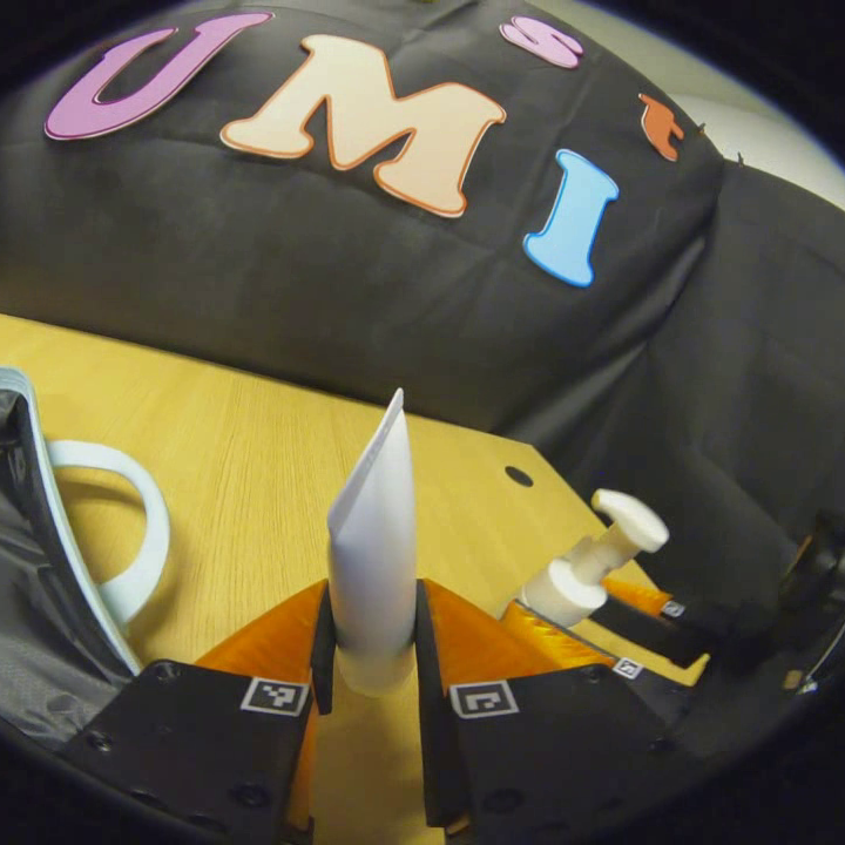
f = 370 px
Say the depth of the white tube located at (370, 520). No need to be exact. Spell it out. nine centimetres
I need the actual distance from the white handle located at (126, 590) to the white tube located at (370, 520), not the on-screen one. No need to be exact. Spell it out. sixteen centimetres
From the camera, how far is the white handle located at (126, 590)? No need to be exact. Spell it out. fifteen centimetres
